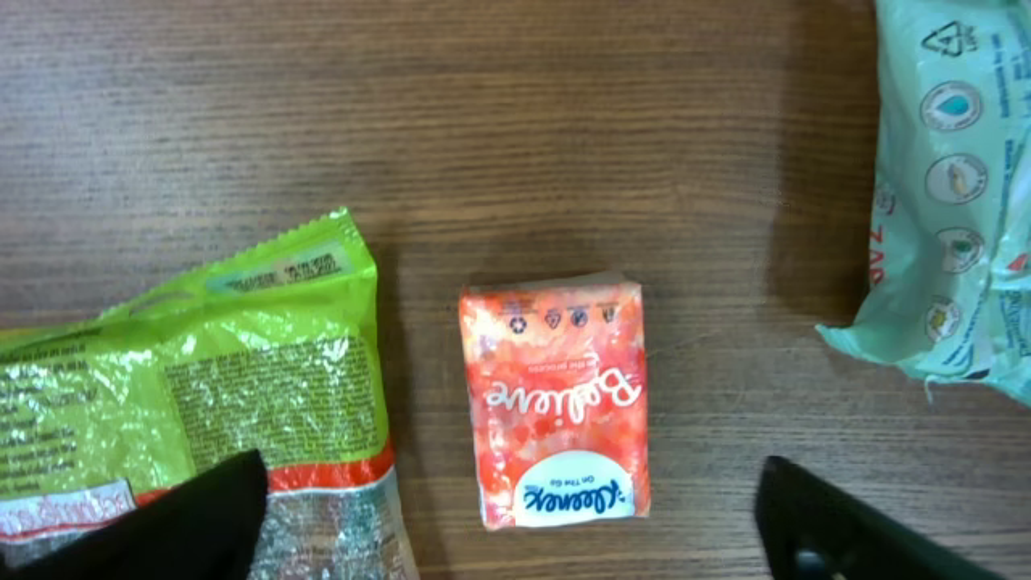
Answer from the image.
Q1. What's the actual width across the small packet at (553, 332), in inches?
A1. 2.0 in

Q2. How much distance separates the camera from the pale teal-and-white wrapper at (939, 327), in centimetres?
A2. Roughly 13.7 cm from the viewpoint.

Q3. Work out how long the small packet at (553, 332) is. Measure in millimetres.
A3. About 72 mm, I think.

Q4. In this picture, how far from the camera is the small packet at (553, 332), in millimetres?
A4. Maybe 145 mm.

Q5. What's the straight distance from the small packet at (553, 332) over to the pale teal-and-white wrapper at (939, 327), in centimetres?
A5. About 10.3 cm apart.

